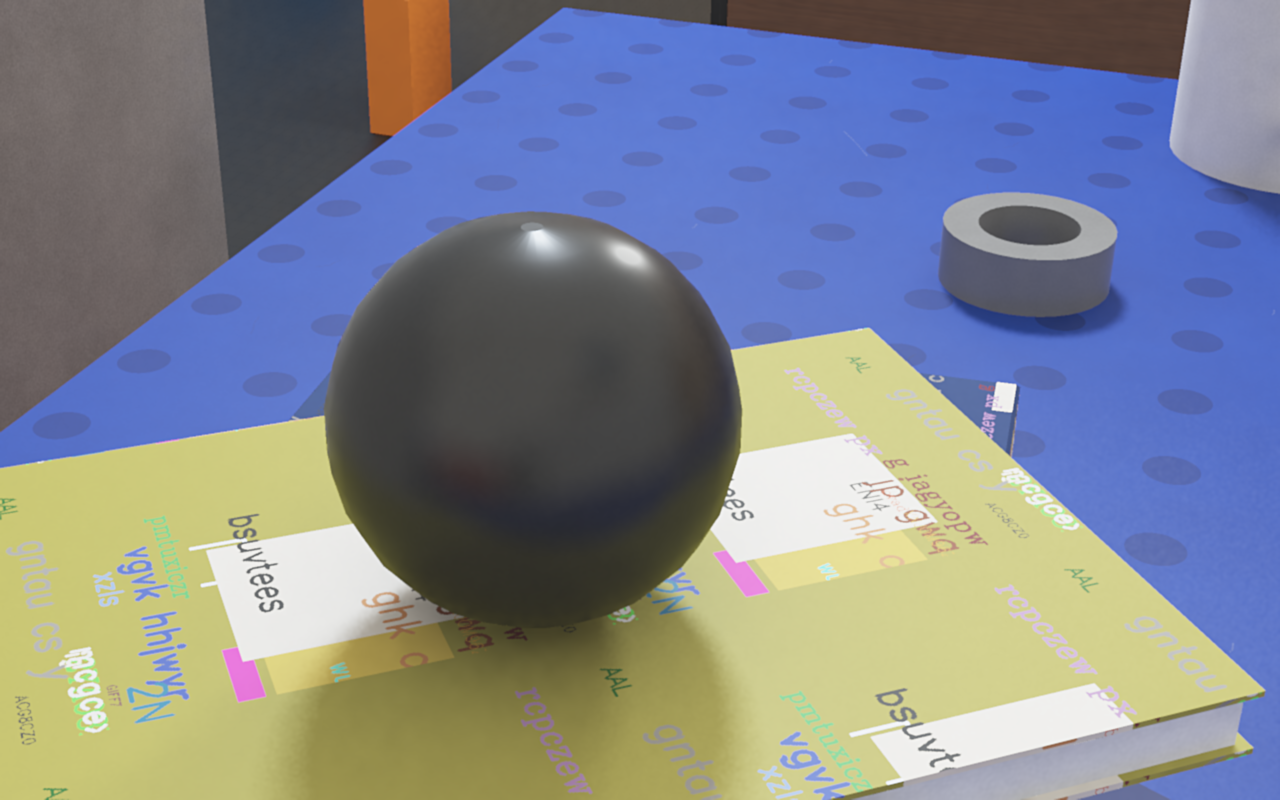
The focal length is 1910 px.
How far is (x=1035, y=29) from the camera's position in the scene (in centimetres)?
110.6

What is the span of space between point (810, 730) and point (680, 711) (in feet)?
0.056

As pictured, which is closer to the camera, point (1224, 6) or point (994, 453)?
point (994, 453)

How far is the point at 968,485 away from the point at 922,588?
0.031 meters

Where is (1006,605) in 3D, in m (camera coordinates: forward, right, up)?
(0.273, 0.052, -0.029)

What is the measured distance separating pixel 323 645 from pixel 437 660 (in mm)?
16

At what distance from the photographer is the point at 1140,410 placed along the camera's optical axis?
20.96 inches

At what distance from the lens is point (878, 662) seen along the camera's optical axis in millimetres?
260

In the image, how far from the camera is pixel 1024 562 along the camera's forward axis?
0.283 meters

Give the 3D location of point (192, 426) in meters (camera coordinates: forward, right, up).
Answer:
(0.516, -0.121, -0.007)

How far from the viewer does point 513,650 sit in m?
0.262

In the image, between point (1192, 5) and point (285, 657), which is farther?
point (1192, 5)

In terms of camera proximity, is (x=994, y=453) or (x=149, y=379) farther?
(x=149, y=379)

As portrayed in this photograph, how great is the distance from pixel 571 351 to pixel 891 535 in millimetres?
77

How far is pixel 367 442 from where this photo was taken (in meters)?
0.241

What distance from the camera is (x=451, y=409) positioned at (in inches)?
9.20

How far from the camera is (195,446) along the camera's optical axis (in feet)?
1.016
